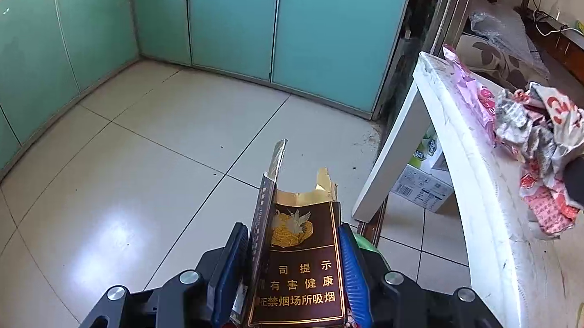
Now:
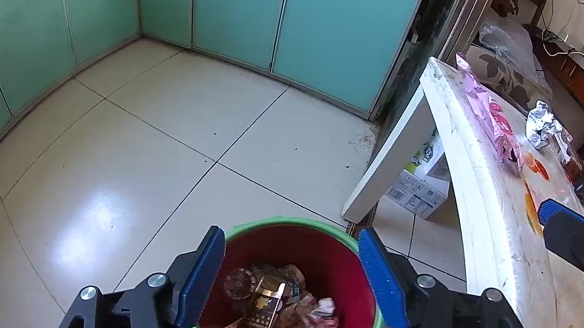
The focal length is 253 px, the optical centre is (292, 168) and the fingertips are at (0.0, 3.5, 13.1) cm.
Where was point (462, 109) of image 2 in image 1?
[453, 100]
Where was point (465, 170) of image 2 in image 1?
[460, 159]
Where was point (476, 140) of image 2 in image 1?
[468, 128]
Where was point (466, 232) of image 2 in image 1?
[465, 220]
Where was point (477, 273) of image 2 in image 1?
[478, 258]
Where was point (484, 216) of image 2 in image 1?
[481, 202]
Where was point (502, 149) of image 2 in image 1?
[492, 134]
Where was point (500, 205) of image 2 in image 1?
[495, 189]
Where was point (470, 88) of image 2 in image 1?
[459, 78]
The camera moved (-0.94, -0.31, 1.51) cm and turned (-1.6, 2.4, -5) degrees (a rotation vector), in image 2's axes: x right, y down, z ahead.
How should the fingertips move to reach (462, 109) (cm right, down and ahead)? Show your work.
Same point in image 1: (453, 100)
Lens distortion: too large to triangulate
Estimated depth ≈ 23.6 cm
Right of the camera ≈ 19.5 cm
Down from the camera ≈ -6.7 cm
Offset = (right, down, depth) − fingertips = (19.5, -6.7, 23.6) − (0.0, 3.5, 13.1) = (19.5, -10.2, 10.5) cm
Between the fingers? no
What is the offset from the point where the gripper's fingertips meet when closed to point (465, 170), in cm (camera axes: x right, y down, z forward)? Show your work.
Same point in image 1: (460, 159)
Lens distortion: too large to triangulate
Estimated depth ≈ 20.8 cm
Right of the camera ≈ 17.2 cm
Down from the camera ≈ 0.2 cm
Offset = (right, down, depth) − fingertips = (17.2, 0.2, 20.8) − (0.0, 3.5, 13.1) = (17.2, -3.3, 7.7) cm
Between the fingers? no
